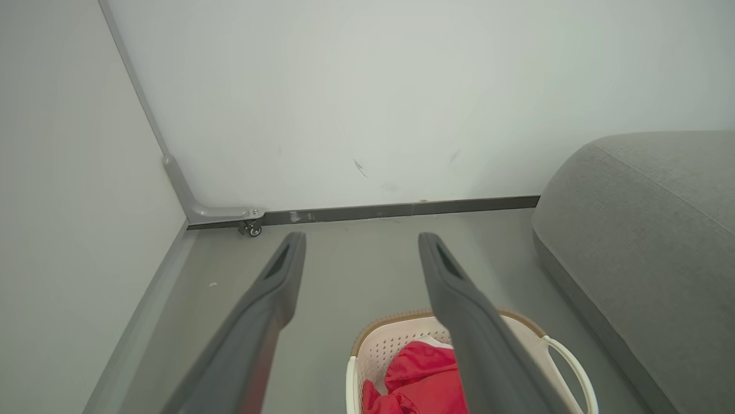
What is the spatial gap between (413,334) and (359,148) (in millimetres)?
502

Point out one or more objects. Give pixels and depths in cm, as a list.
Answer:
- basket [380, 348]: 46.0 cm
- clothing [423, 377]: 43.1 cm

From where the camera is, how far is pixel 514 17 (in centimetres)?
63.6

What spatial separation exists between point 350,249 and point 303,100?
40.6cm

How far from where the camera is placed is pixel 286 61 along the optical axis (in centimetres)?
65.5

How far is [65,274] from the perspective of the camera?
0.417 metres

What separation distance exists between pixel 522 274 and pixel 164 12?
102.1cm

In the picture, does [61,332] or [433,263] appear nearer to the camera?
[433,263]

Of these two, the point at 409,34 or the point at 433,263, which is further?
the point at 409,34

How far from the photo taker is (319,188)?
2.777 ft

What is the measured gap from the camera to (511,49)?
67.3 cm

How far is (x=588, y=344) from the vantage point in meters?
0.563

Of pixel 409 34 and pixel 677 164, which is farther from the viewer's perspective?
pixel 409 34

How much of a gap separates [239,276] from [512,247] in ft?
2.466

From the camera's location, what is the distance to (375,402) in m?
0.390

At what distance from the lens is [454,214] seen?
930 mm

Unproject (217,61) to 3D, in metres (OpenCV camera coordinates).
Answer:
(-0.338, -0.328, 0.641)

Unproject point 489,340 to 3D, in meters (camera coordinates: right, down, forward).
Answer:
(0.027, 0.029, 0.061)
